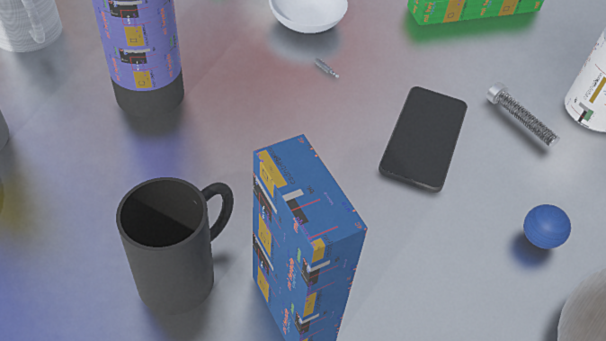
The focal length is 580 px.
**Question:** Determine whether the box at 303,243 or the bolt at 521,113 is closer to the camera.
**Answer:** the box

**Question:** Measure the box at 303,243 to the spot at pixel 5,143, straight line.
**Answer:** 0.399 m

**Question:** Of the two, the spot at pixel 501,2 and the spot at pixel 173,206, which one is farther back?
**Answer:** the spot at pixel 501,2

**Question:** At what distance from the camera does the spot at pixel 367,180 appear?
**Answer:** 0.608 m

